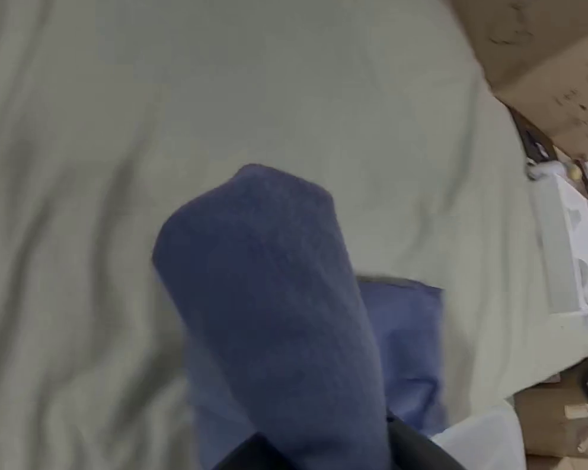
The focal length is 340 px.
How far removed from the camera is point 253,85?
1.117 feet

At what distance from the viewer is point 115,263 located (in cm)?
23.6

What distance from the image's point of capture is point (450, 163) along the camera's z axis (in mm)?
451

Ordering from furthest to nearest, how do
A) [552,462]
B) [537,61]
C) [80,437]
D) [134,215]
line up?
[552,462], [537,61], [134,215], [80,437]

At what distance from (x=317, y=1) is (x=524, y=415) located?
4.675 ft

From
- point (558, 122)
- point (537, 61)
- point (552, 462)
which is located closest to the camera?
point (537, 61)

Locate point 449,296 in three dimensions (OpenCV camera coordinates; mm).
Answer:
(187, 74, 372)

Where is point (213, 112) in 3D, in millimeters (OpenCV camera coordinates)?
(-80, -119, 310)

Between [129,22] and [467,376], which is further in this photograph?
[467,376]

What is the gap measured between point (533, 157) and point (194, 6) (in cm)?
73.7

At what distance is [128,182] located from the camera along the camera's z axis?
0.257 metres

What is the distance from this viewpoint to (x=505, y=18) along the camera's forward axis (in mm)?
599

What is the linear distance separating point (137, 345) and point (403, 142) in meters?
0.380

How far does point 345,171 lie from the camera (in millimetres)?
357

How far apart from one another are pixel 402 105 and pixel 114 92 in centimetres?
36.9

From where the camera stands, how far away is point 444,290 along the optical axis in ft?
1.216

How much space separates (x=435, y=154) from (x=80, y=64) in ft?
1.475

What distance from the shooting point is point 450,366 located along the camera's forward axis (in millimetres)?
344

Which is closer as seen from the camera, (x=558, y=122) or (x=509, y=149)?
(x=509, y=149)

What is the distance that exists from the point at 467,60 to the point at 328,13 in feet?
1.260

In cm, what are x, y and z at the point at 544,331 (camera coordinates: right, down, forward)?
(43.5, 16.8, 46.2)

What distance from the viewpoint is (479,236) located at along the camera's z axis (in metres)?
0.435

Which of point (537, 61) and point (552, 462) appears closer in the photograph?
point (537, 61)
